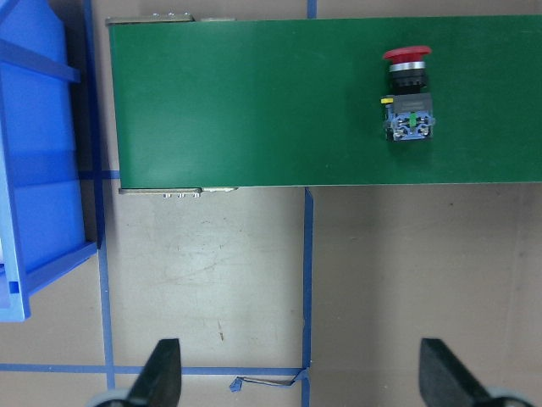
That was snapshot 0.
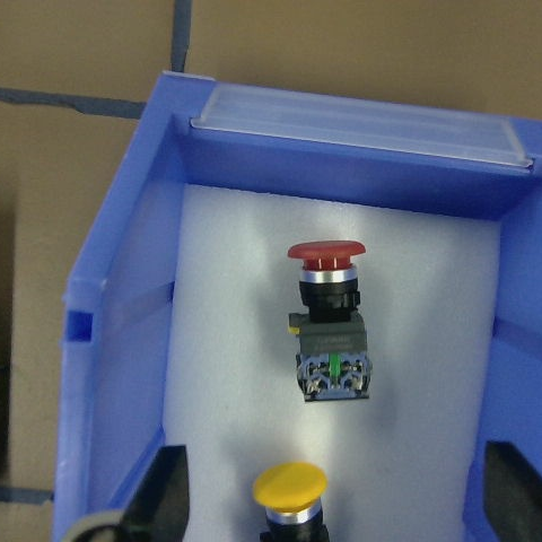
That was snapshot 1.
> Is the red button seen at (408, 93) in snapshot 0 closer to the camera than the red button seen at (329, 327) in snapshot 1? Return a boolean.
False
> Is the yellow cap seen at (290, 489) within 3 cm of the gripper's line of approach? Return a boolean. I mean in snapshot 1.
False
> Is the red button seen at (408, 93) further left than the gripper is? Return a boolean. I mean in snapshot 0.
False
